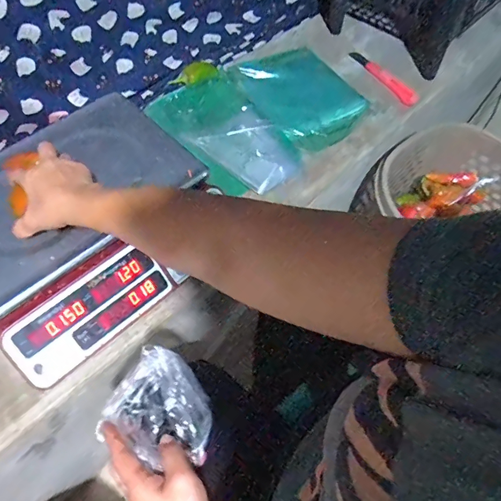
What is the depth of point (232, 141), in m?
0.745
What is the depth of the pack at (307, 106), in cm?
82.3
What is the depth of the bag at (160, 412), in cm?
42.7
